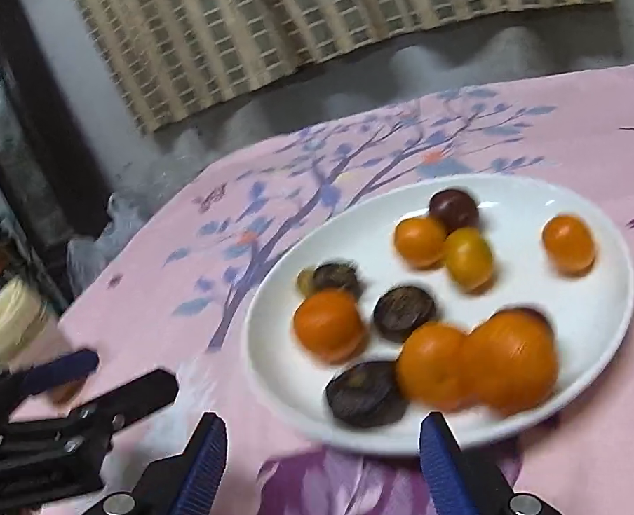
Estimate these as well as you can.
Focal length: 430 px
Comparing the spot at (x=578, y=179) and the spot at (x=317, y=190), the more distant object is the spot at (x=317, y=190).
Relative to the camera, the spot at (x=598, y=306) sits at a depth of 20.8 centimetres.
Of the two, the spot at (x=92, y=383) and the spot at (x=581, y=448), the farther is the spot at (x=92, y=383).
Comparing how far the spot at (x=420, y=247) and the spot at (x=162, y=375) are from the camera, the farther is the spot at (x=420, y=247).
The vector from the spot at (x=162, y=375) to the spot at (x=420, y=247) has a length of 19.3 centimetres.
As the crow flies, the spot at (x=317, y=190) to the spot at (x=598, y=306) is 36.8 centimetres.
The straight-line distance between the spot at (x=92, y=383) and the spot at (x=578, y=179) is 50.4 centimetres.
